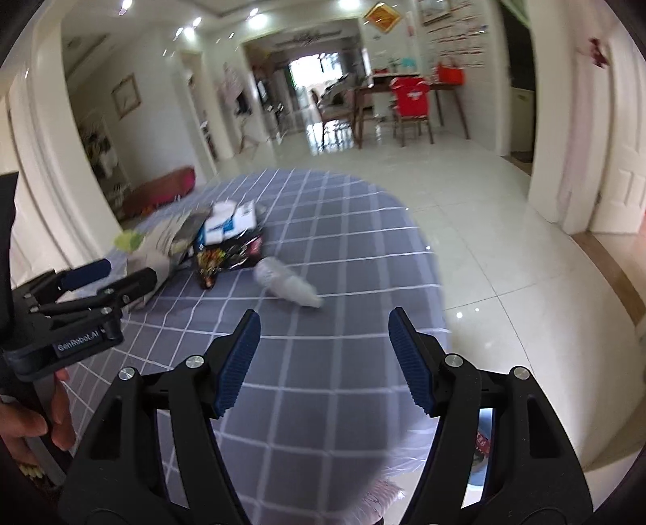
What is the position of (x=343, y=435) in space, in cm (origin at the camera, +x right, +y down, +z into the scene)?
(0.9, 9.4, 10.0)

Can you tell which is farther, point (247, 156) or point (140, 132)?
point (247, 156)

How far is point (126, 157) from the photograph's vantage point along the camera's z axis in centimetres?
242.3

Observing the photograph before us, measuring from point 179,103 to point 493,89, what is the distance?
3410 millimetres

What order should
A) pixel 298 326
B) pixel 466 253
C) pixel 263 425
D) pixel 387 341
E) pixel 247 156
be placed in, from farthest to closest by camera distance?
pixel 247 156
pixel 466 253
pixel 298 326
pixel 387 341
pixel 263 425

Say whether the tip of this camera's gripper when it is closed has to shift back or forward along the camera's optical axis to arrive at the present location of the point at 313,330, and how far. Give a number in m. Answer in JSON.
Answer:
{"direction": "forward", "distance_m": 0.028}

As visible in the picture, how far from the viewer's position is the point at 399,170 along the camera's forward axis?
1.981 m

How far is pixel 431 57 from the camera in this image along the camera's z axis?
2493 millimetres

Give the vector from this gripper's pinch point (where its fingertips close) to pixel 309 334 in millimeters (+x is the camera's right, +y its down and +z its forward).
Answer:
(-11, 19, 26)

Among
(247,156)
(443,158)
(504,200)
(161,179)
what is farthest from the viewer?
(247,156)

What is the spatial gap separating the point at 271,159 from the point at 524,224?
9.278 feet

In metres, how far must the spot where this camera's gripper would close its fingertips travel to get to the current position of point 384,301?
0.053

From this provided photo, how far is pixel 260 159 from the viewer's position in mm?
3151

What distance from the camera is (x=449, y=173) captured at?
1.790 metres

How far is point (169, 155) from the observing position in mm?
2552

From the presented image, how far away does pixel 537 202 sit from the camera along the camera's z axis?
1.174 metres

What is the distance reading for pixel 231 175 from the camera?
2.901m

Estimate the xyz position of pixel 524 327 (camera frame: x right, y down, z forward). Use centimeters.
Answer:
(76.7, 30.4, 70.0)

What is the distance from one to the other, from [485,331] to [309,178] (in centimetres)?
83.7

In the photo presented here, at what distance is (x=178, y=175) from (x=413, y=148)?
2.688m

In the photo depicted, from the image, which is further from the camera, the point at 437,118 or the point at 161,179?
the point at 437,118

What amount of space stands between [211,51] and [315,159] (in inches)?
115.09

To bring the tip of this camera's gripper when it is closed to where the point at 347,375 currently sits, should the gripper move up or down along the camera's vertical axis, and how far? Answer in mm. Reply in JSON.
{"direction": "down", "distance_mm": 35}

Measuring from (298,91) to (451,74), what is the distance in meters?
3.125

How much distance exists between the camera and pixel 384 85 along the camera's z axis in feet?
7.416

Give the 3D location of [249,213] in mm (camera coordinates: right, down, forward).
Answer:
(-79, -37, 253)

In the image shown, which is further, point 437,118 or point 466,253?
point 437,118
